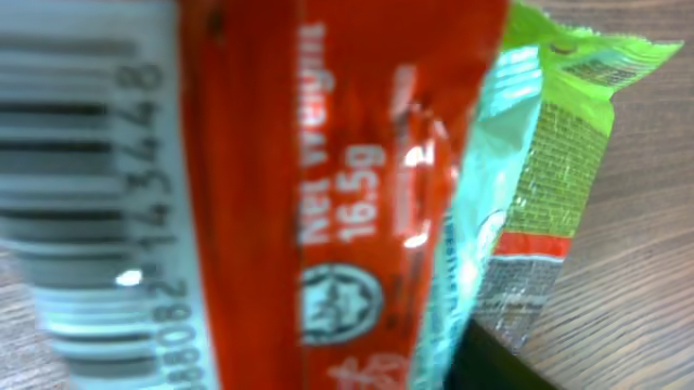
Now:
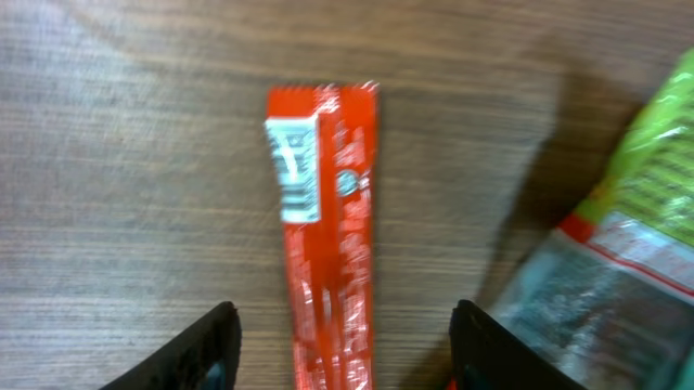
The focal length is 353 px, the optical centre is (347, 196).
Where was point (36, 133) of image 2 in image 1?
out of view
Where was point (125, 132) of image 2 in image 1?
out of view
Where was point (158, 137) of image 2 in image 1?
out of view
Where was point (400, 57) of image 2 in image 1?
out of view
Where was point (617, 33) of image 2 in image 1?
out of view
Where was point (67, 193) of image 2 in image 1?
out of view
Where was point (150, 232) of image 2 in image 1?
out of view
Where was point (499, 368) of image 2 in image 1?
on the gripper
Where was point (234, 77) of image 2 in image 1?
out of view
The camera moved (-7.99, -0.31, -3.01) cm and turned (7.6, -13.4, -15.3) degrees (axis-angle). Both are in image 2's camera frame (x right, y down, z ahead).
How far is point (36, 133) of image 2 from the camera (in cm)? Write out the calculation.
In image 1: out of view, so can't triangulate
Depth by eye ≈ 11.0 cm
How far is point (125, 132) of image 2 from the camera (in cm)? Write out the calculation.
In image 1: out of view, so can't triangulate
Depth by eye ≈ 11.3 cm
